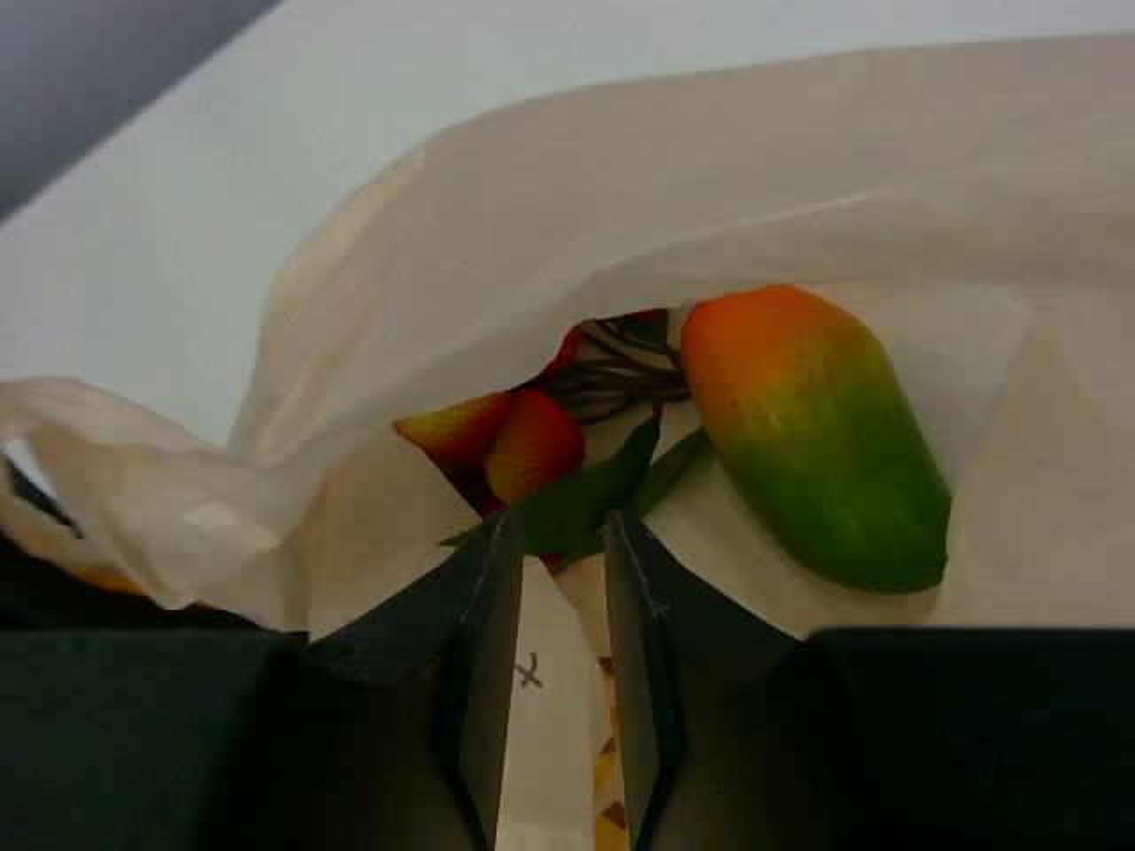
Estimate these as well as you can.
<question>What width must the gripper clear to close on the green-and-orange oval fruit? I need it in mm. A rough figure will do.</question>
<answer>58</answer>
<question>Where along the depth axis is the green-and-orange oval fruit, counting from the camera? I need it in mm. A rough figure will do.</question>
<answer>210</answer>
